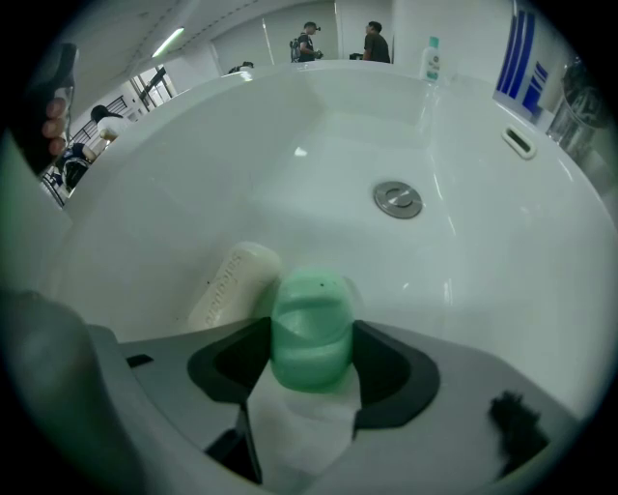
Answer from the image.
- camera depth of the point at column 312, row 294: 9.4 cm
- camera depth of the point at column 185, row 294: 11.2 cm
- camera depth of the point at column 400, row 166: 18.4 cm
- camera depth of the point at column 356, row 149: 21.0 cm
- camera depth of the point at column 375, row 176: 18.1 cm
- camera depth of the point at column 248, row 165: 17.1 cm
